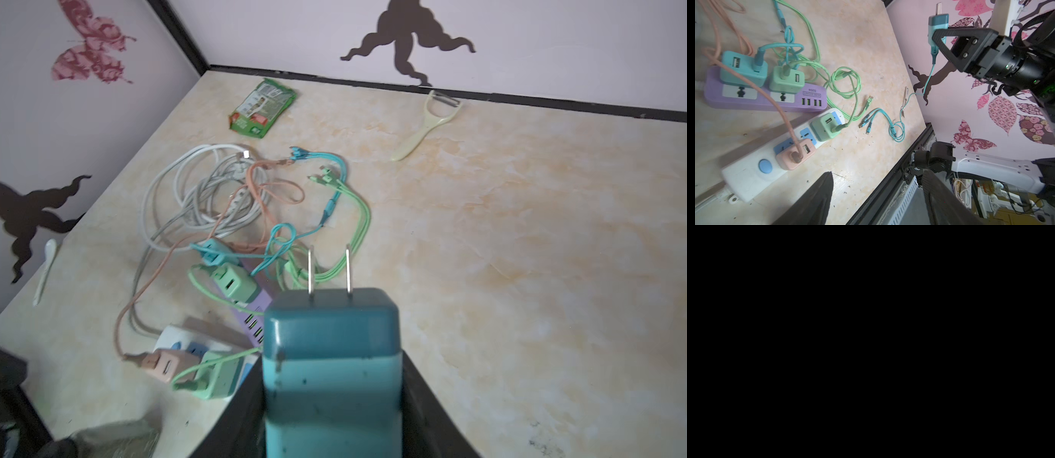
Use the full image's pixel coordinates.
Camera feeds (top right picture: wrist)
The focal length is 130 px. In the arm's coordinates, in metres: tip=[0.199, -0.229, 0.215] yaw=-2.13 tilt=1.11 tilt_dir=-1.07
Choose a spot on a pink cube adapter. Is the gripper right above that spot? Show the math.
Pink cube adapter: pixel (785, 159)
Spot straight below the gripper: (795, 174)
Offset right in the picture ≈ -0.035 m
Offset up in the picture ≈ 0.018 m
Picture right, in the arm's axes = (cos(yaw), sin(yaw)) = (cos(-2.13), sin(-2.13)) = (-0.531, -0.848)
Picture up, in the arm's axes = (-sin(yaw), cos(yaw)) = (0.848, -0.531)
Move = offset right × picture right + offset up × picture up = -0.035 × (-0.531, -0.848) + 0.018 × (0.848, -0.531) = (0.034, 0.020) m
Goal = tip + move = (0.199, -0.229) + (0.034, 0.020) = (0.233, -0.209) m
Distance to move = √(0.034² + 0.020²) = 0.039 m
Lined up (within 0.02 m)? 0.039 ≥ 0.02, so no
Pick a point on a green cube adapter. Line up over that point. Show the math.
Green cube adapter: pixel (825, 126)
Spot straight below the gripper: (795, 174)
Offset right in the picture ≈ 0.011 m
Offset up in the picture ≈ 0.068 m
Picture right, in the arm's axes = (cos(yaw), sin(yaw)) = (cos(-2.13), sin(-2.13)) = (-0.531, -0.848)
Picture up, in the arm's axes = (-sin(yaw), cos(yaw)) = (0.848, -0.531)
Move = offset right × picture right + offset up × picture up = 0.011 × (-0.531, -0.848) + 0.068 × (0.848, -0.531) = (0.052, -0.045) m
Goal = tip + move = (0.199, -0.229) + (0.052, -0.045) = (0.251, -0.274) m
Distance to move = √(0.052² + (-0.045)²) = 0.069 m
Lined up already (within 0.02 m)? 0.069 ≥ 0.02, so no
